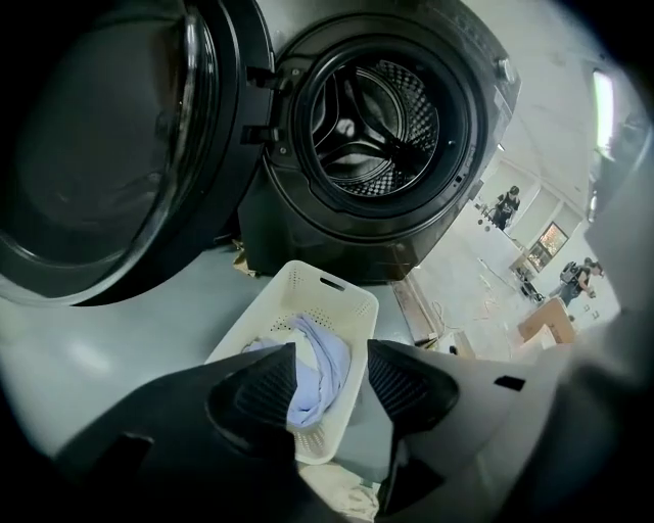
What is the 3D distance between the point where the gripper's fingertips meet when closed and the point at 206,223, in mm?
244

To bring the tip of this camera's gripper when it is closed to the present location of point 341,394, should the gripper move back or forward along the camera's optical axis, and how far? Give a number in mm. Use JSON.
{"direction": "forward", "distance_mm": 157}

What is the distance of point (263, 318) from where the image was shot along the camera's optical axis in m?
0.337

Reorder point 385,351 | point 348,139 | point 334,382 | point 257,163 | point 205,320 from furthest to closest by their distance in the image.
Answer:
point 348,139, point 205,320, point 334,382, point 257,163, point 385,351

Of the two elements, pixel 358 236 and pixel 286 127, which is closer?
pixel 286 127

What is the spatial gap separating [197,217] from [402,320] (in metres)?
0.642

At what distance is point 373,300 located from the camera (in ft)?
1.206

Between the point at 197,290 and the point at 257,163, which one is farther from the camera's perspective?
the point at 197,290

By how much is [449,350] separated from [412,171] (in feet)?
2.514

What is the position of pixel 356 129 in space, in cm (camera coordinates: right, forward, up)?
(11.8, 52.9, 58.1)

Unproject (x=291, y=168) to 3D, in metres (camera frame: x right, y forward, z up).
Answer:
(-0.071, 0.265, 0.186)

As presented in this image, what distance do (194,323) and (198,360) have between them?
114 millimetres

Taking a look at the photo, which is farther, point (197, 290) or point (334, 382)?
point (197, 290)

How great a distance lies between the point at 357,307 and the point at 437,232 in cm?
35.8

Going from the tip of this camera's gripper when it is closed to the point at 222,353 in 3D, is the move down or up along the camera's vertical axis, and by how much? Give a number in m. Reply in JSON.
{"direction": "down", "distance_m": 0.110}

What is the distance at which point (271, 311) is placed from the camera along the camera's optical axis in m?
0.365

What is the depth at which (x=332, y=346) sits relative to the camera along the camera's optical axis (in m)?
0.368

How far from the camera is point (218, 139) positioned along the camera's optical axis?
0.424 feet

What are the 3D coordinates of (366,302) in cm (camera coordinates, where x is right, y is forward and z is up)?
(9.6, 38.0, -9.9)

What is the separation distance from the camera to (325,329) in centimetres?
42.3

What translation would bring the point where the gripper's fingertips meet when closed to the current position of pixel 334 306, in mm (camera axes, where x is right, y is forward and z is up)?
(9, 319, -69)

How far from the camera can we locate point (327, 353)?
0.354 m

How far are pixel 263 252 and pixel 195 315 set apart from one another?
0.292 meters

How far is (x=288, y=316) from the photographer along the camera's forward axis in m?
0.427

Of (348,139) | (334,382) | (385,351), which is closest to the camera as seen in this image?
(385,351)

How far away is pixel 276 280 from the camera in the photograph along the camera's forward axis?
354 millimetres

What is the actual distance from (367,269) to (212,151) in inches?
19.96
